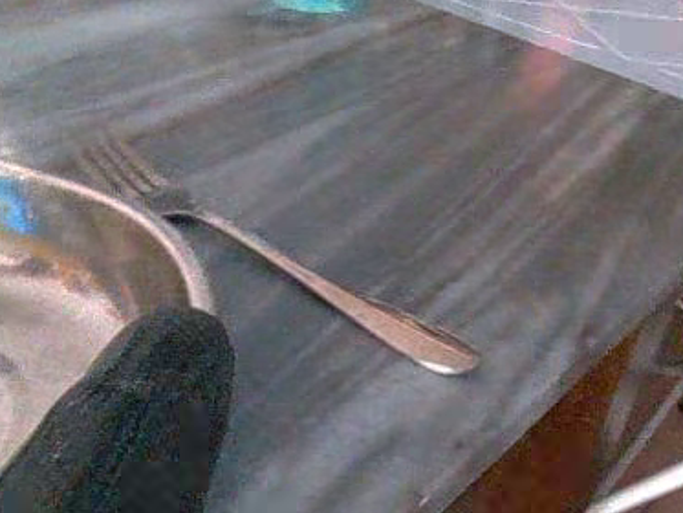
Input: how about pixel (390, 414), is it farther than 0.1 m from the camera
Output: Yes
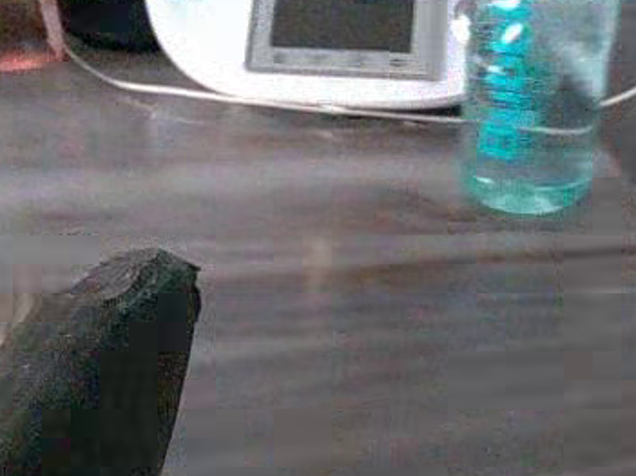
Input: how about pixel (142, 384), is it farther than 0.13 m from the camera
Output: No
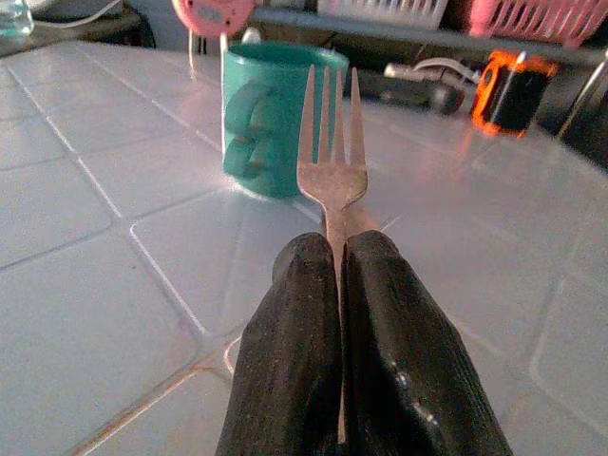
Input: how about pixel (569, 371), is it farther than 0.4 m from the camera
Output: No
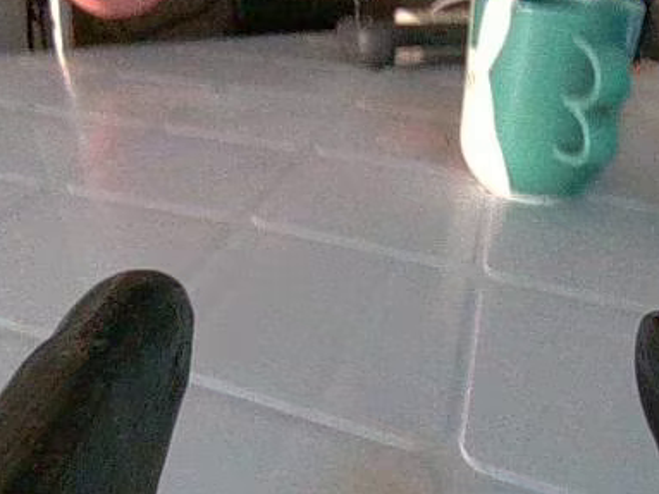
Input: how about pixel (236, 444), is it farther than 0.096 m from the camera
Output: Yes
